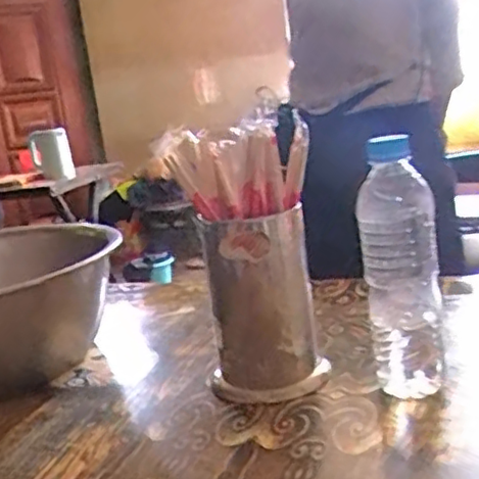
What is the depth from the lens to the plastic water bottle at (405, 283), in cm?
58.2
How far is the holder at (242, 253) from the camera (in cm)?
64.3
